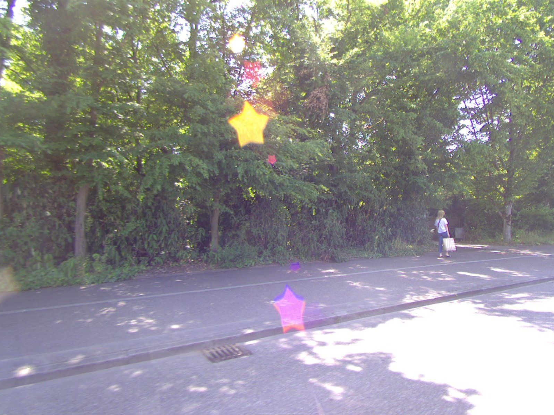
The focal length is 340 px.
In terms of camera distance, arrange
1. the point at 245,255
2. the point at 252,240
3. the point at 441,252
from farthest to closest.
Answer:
the point at 441,252
the point at 252,240
the point at 245,255

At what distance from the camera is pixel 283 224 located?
11.2m

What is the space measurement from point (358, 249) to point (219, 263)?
519cm

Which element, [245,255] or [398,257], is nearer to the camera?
[245,255]

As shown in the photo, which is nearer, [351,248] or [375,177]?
[351,248]

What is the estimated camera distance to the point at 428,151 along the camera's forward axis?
14.5 meters

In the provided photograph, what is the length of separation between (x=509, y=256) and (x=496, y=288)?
5.31 meters

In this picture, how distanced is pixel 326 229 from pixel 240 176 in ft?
10.9

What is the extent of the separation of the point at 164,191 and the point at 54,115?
2910mm

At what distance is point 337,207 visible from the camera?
12.9m

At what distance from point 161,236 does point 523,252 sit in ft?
43.5

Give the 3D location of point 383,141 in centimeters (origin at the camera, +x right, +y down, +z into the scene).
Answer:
(429, -257, 1369)

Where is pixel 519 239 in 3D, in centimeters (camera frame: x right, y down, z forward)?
(1229, 158, 1711)

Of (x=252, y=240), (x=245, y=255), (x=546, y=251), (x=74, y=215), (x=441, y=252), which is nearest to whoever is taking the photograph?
(x=74, y=215)

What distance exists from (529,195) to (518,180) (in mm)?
5028

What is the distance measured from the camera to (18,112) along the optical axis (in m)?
7.64

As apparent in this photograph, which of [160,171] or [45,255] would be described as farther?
[45,255]

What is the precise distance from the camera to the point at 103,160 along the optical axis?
732 centimetres

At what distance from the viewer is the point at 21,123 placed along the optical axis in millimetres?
7355

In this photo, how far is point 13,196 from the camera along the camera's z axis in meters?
7.94

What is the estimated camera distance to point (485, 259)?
11037 mm

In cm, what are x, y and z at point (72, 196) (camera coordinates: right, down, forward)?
(-525, -28, 886)

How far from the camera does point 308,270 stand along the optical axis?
30.4 feet
